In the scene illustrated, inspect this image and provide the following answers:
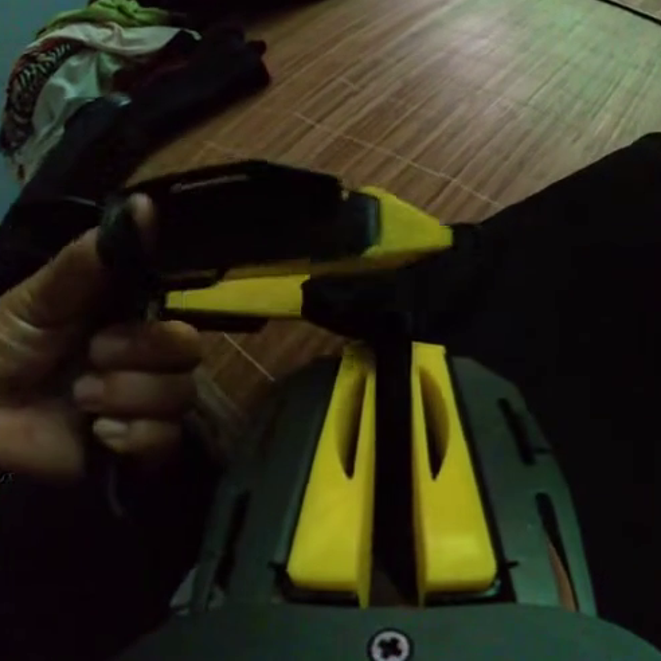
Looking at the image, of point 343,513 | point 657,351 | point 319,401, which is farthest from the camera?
point 657,351

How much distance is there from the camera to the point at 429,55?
13.35 inches

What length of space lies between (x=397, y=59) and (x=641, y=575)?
0.478 meters

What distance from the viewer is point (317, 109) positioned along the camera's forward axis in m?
0.343

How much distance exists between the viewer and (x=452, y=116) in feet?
0.953

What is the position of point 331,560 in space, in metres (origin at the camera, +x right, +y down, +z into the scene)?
(-0.001, 0.040, 0.059)

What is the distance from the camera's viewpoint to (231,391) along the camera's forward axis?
0.244m

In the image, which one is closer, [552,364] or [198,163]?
[552,364]

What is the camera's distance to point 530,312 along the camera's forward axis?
18.1 centimetres

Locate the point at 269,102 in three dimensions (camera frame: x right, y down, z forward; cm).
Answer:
(-7.4, -24.9, 37.4)

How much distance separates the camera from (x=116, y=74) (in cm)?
51.3

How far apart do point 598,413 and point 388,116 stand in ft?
0.975

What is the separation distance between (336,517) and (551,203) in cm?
22.5

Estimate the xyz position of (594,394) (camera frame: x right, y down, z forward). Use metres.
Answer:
(0.127, 0.029, 0.149)

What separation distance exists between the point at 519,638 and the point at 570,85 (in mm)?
421

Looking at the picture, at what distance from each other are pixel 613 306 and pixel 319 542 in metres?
0.188

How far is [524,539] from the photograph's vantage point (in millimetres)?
55

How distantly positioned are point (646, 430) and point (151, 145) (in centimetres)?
54.2

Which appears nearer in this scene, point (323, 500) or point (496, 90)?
point (323, 500)

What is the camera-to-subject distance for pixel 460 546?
0.188 ft

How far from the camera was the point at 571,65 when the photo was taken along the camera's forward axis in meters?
0.284

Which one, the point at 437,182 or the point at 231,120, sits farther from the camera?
the point at 231,120

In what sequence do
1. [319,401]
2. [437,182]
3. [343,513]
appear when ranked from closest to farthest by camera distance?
1. [343,513]
2. [319,401]
3. [437,182]
